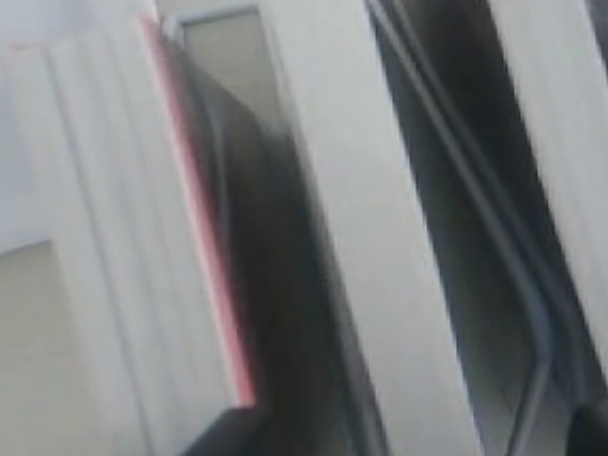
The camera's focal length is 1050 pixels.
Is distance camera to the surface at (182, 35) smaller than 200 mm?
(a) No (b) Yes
a
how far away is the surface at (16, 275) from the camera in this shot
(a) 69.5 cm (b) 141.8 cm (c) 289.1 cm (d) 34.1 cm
d
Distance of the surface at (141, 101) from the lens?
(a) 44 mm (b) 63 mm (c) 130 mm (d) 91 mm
c
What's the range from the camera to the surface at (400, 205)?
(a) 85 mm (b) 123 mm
b
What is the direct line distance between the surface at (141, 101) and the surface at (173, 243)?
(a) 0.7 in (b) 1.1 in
a
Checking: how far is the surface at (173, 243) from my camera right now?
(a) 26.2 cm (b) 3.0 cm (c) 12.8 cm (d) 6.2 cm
c
